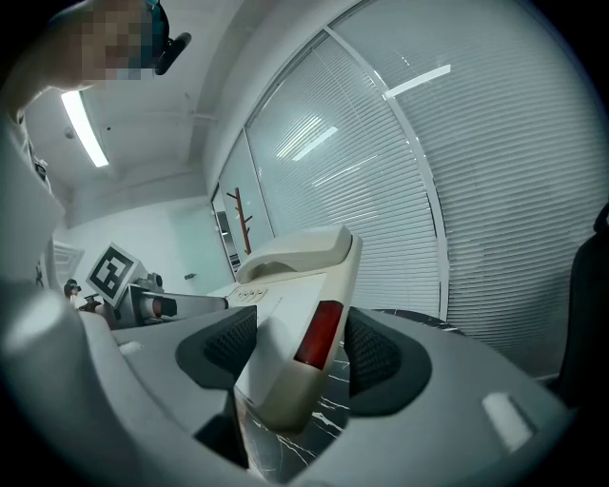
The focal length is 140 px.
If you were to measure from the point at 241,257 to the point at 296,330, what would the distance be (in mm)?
2254

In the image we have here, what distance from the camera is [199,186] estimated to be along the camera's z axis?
268.8cm

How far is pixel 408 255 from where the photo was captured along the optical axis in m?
0.57

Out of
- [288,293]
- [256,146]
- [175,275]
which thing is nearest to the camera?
[288,293]

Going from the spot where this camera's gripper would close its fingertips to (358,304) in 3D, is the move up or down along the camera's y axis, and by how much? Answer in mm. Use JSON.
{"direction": "down", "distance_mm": 341}

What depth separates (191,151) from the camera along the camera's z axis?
2341 millimetres

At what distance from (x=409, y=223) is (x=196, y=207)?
354.0 centimetres

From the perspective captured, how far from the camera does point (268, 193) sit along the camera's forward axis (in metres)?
1.17

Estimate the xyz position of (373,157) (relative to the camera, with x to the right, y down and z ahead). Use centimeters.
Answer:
(31.8, -38.7, 56.9)

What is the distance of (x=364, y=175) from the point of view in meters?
0.62

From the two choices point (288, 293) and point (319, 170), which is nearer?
point (288, 293)

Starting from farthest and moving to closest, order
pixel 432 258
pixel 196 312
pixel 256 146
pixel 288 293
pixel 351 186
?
1. pixel 256 146
2. pixel 351 186
3. pixel 432 258
4. pixel 196 312
5. pixel 288 293

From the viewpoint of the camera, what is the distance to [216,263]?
2789 millimetres

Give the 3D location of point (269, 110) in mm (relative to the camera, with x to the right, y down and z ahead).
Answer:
(-283, -1071, 918)

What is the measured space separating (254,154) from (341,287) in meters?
1.48

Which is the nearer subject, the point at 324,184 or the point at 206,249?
the point at 324,184

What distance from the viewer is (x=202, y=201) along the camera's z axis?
2.72 m

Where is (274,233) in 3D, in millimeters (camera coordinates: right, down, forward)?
(-265, -70, 1256)

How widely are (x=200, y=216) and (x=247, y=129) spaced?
7.597ft

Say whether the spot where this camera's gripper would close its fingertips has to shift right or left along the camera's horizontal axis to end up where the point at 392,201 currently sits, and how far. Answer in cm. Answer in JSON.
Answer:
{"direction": "right", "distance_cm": 40.0}

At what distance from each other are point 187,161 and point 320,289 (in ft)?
13.36

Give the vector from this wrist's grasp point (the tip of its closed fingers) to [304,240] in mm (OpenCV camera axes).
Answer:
(7, -54, 4)

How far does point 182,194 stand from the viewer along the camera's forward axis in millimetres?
2440

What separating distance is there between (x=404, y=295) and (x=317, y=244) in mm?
756

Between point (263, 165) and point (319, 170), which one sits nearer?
point (319, 170)

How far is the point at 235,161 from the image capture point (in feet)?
4.88

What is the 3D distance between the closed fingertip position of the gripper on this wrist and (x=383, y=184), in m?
0.67
